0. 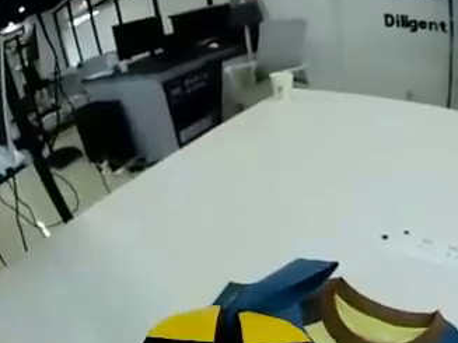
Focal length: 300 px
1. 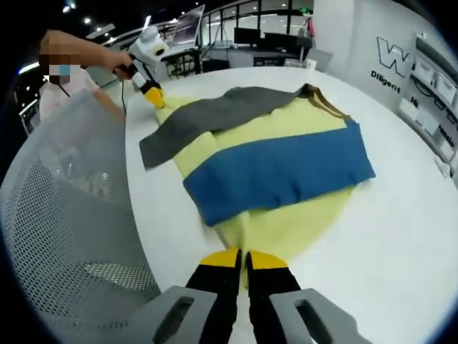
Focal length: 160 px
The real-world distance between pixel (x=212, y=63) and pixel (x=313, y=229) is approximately 2857mm.
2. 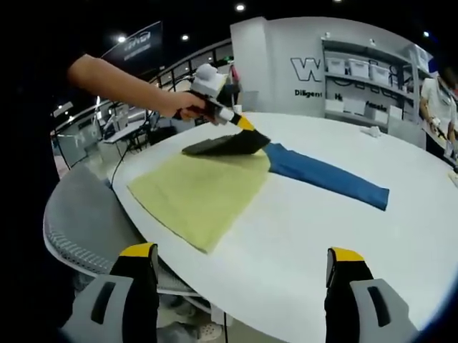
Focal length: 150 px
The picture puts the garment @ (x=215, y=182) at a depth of 345mm.
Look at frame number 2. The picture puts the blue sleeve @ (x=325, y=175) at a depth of 317mm.
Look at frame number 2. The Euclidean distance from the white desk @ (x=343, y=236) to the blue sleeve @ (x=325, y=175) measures 175mm.
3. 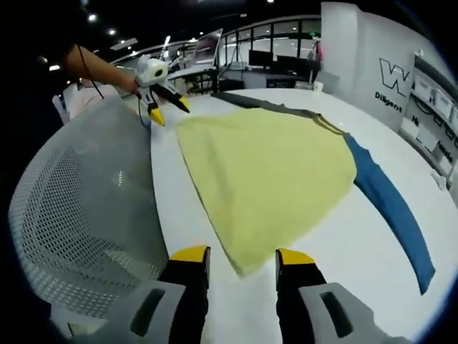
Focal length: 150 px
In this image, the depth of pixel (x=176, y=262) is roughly 78mm.
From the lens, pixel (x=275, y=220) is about 169mm away.
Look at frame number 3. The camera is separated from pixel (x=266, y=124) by 353mm.
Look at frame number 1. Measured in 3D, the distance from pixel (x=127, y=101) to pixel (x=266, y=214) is 606mm.
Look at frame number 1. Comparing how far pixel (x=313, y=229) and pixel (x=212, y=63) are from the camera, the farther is pixel (x=212, y=63).
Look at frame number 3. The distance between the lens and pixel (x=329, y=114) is 474mm.
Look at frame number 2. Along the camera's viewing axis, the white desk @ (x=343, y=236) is 179mm out.
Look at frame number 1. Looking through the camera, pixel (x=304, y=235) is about 138mm away.
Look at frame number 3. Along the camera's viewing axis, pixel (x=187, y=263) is 78mm out.
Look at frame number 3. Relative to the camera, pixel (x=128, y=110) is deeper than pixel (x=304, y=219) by 115mm.
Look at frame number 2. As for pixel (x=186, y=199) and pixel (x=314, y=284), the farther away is pixel (x=186, y=199).
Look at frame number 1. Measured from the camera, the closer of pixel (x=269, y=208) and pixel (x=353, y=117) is pixel (x=269, y=208).
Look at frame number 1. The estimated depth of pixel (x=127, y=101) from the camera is 460mm.
